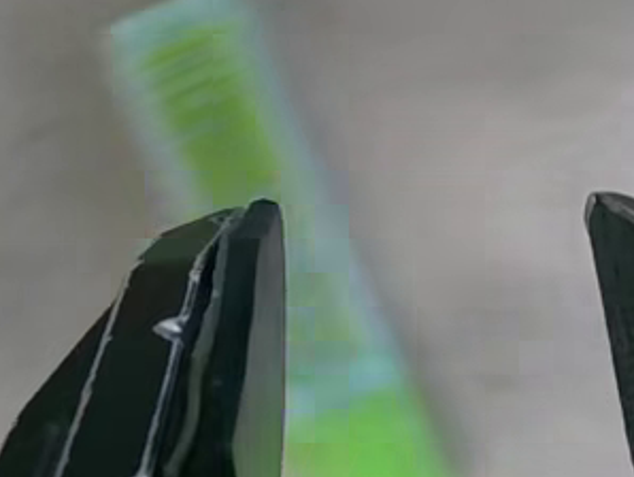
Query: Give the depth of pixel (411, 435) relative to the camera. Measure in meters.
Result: Around 0.132 m.
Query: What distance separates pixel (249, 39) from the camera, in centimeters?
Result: The depth is 13.4 cm.
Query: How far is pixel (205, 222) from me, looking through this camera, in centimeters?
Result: Looks like 8.4 cm.
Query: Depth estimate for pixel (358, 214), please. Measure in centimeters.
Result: That's 13.5 cm.
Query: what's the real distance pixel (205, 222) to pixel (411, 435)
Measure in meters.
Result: Around 0.063 m.
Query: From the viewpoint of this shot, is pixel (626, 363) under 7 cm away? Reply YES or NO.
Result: NO.
